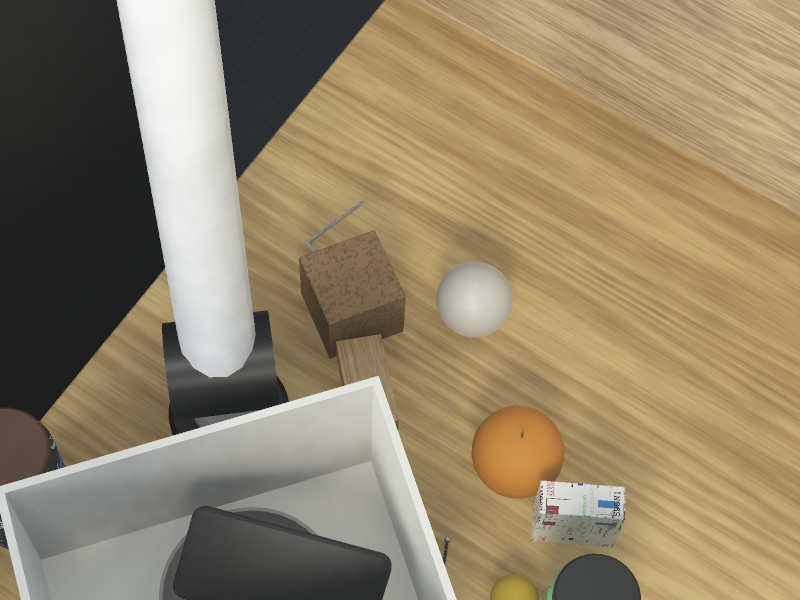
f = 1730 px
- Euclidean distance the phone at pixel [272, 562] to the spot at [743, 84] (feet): 2
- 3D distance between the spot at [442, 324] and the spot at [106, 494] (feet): 1
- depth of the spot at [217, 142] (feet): 4
